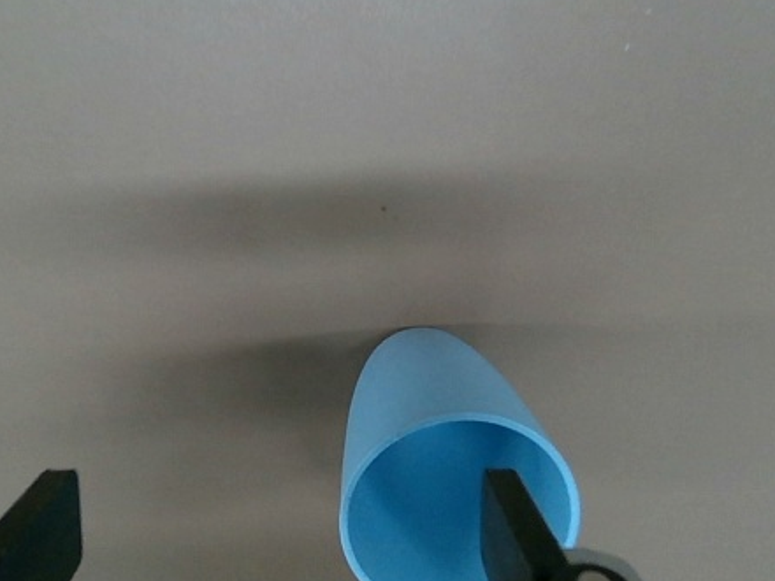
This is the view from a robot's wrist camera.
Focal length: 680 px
1. In the approach direction, what's the distance between the fingertips and the blue cup at (449, 494)?
11.2 cm
2. For alignment with the blue cup at (449, 494), how should the TCP move sideways and vertically in the tool frame?
Right: 6.1 cm / down: 5.8 cm
